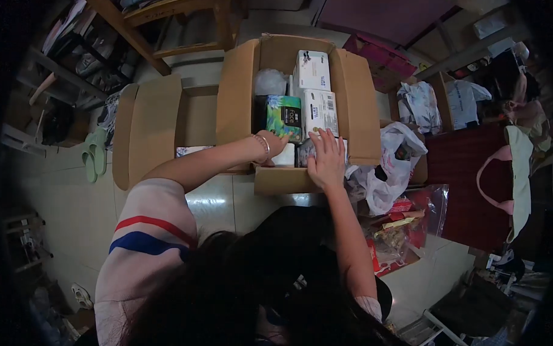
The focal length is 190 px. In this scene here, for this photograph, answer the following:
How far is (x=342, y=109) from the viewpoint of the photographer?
449 mm

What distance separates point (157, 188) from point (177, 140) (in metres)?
0.423

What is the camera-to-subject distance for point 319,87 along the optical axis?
461 mm

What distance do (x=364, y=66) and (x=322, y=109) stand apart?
207 millimetres

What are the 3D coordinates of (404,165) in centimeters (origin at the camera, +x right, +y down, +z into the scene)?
(44.2, -2.9, 53.7)

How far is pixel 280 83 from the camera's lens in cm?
56.7

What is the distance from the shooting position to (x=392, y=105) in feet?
2.276

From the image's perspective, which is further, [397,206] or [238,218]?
[238,218]

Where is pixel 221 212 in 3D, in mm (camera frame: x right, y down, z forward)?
(-205, 144, 660)

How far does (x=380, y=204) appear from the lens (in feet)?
1.393

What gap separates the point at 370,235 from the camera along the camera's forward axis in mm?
563

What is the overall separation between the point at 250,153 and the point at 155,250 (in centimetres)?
23.1

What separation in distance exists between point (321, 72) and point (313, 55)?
6.5cm

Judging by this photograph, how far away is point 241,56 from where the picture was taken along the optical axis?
0.414 meters

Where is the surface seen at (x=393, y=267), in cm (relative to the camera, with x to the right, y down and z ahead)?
(38.1, 30.7, 46.3)

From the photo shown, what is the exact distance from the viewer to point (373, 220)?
532 mm

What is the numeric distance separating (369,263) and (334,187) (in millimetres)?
179

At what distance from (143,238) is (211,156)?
0.601 feet

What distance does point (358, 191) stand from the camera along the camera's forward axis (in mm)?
487
